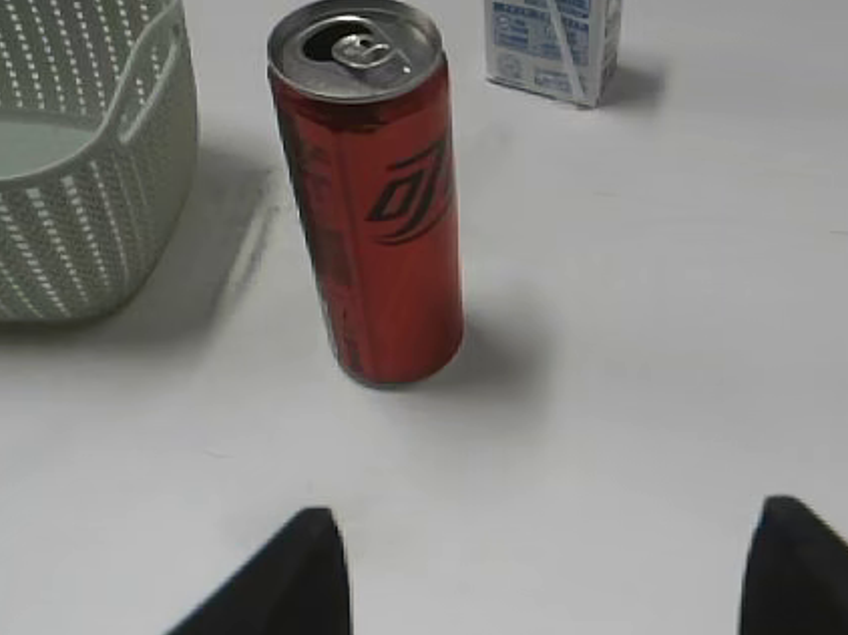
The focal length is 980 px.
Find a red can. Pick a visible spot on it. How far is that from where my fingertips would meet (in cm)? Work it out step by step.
Where the fingertips would meet: at (551, 584), depth ~ 12.1 cm
Red can: at (358, 71), depth ~ 28.8 cm
Forward = object depth - fingertip depth = 28.8 - 12.1 = 16.7 cm
Right of the fingertips ~ -5.8 cm
Down from the fingertips ~ -11.5 cm
Distance = sqrt(forward**2 + right**2 + down**2) = sqrt(16.7**2 + (-5.8)**2 + (-11.5)**2) = 21.1 cm
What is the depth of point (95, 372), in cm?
38.6
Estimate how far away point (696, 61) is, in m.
0.515
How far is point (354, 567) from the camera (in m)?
0.332
